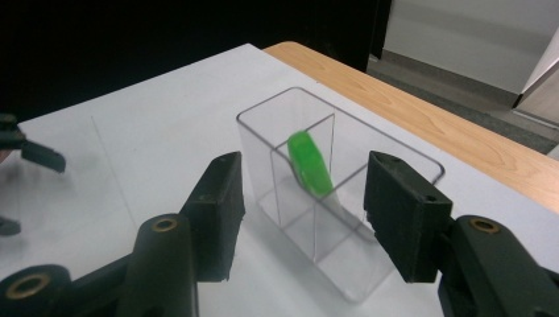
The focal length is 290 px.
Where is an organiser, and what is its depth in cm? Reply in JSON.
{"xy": [323, 222], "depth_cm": 17.4}
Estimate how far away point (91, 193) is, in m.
0.299
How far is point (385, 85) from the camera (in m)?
0.446
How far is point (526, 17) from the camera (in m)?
1.153
